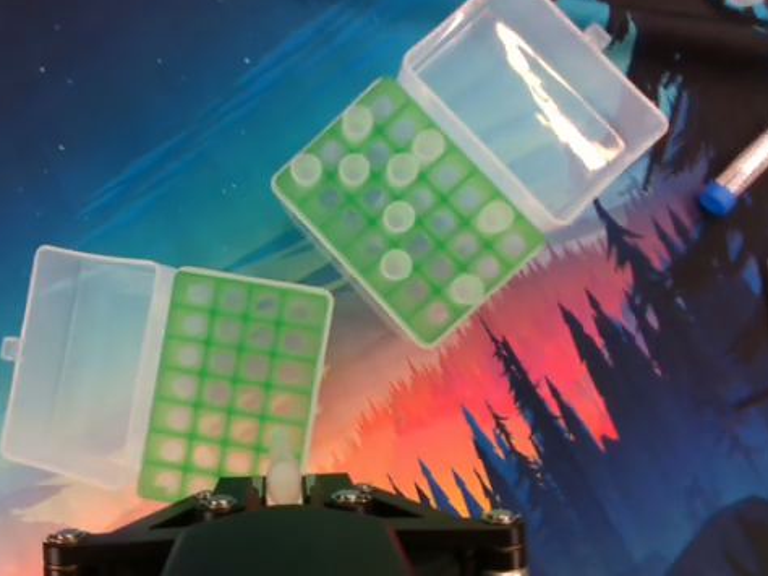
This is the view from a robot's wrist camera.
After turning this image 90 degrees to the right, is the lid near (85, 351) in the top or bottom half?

Top

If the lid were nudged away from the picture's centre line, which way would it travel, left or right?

Left

